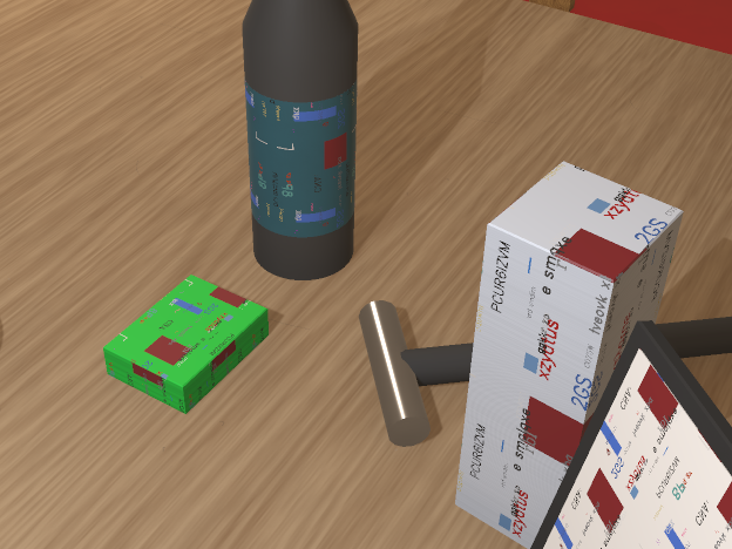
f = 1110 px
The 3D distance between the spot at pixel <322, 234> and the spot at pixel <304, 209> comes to 27 mm.
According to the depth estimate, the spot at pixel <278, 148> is 747 mm from the camera.
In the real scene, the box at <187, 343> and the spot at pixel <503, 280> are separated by 264 mm, point to point.
